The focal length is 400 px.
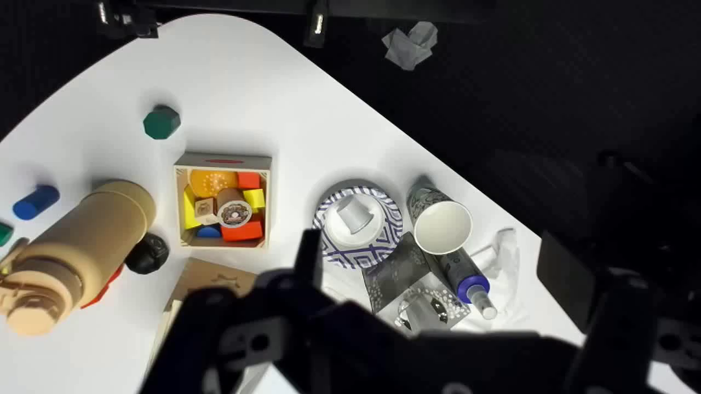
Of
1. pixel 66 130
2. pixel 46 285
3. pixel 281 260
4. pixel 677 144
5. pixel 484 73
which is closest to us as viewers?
pixel 46 285

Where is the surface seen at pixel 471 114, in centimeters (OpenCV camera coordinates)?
(42.2, -30.2, 144.6)

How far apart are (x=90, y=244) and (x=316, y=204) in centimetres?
32.4

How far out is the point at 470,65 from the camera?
54.23 inches

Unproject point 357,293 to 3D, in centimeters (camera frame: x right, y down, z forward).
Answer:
(0.7, 18.0, 75.9)

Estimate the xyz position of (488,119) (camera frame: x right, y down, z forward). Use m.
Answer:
(0.491, -0.287, 1.463)

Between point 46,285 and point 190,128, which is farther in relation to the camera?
point 190,128

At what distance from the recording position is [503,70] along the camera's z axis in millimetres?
1400

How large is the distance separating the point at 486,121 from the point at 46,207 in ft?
4.314

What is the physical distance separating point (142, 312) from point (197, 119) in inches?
14.54

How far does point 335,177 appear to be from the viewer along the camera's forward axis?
66.0 centimetres

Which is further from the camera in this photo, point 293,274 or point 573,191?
point 573,191

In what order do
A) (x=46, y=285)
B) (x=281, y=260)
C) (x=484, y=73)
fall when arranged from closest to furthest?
1. (x=46, y=285)
2. (x=281, y=260)
3. (x=484, y=73)

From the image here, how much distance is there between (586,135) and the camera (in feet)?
5.062

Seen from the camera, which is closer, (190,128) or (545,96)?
(190,128)

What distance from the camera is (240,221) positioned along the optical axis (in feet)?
1.951

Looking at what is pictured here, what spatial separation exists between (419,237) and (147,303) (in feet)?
1.598

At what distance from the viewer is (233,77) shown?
57.4cm

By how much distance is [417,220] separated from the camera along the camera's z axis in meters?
0.593

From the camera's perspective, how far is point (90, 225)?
0.481 m

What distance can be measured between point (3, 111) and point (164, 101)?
1.058 metres

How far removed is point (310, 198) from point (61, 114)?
0.371m

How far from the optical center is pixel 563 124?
1513 mm
